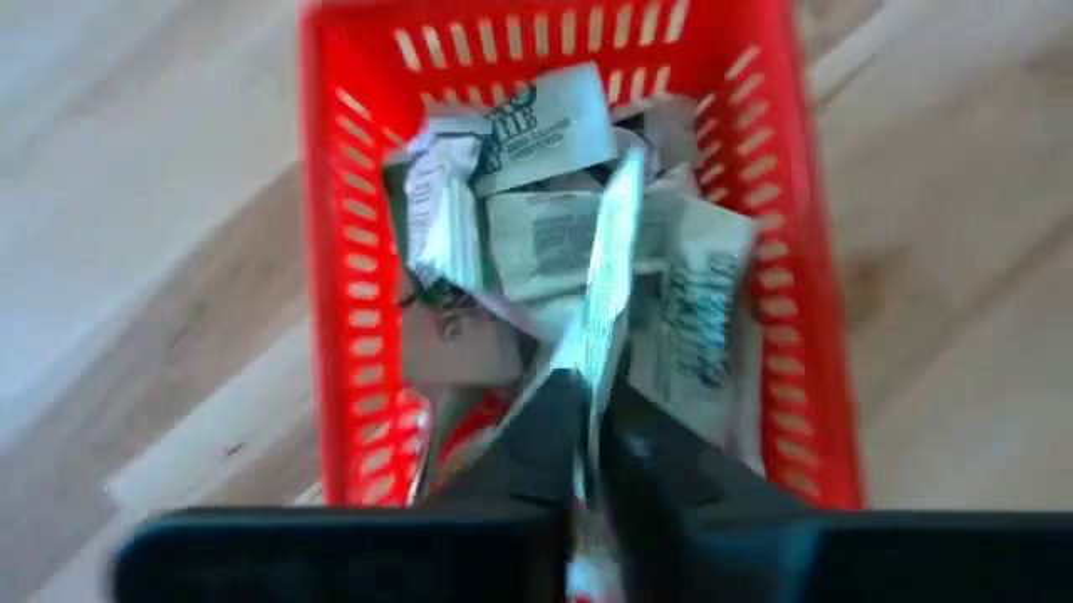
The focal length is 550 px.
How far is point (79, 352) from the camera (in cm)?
18.1
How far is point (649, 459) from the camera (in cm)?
7.3
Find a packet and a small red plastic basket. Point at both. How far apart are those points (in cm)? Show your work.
Packet: at (549, 139), depth ≈ 13.2 cm
Small red plastic basket: at (408, 52), depth ≈ 14.0 cm
Gap in the image plane ≈ 4.4 cm
Depth gap = 14.0 − 13.2 = 0.8 cm
Distance = √(gap in the image plane² + depth gap²) = √(4.4² + 0.8²) = 4.5 cm
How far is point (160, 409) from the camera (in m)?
0.179
